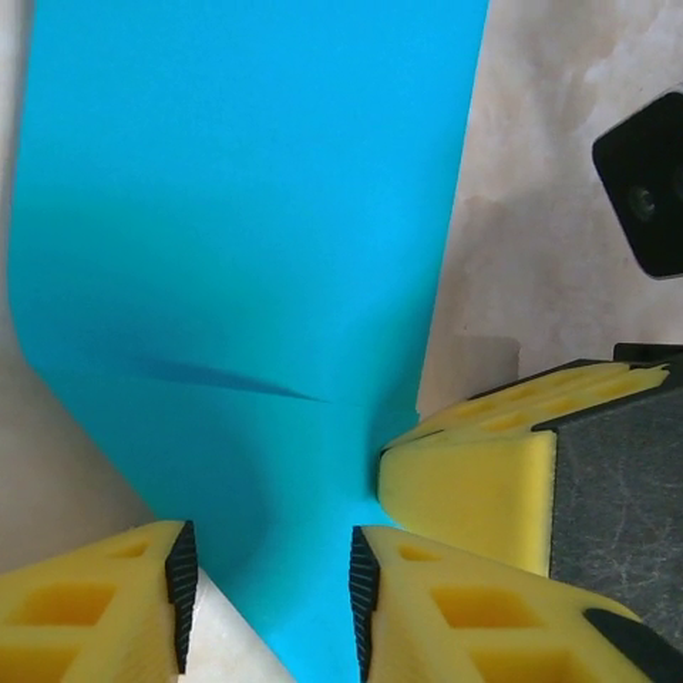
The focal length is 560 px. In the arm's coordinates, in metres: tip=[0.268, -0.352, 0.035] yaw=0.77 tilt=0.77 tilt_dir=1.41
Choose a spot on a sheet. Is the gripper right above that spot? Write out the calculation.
Sheet: pixel (251, 256)
Going straight down, the gripper lands at: (212, 519)
Error right in the image ≈ 0.008 m
Error up in the image ≈ 0.051 m
Image right, in the arm's axes = (cos(yaw), sin(yaw)) = (cos(0.77), sin(0.77)) = (0.718, 0.696)
Image up, in the arm's axes = (-sin(yaw), cos(yaw)) = (-0.696, 0.718)
Move = error right × image right + error up × image up = 0.008 × (0.718, 0.696) + 0.051 × (-0.696, 0.718) = (-0.030, 0.042) m
New position = tip + move = (0.268, -0.352) + (-0.030, 0.042) = (0.238, -0.310) m
Length of the move = √((-0.030)² + 0.042²) = 0.052 m
Lined up (within 0.02 m)? 0.052 ≥ 0.02, so no
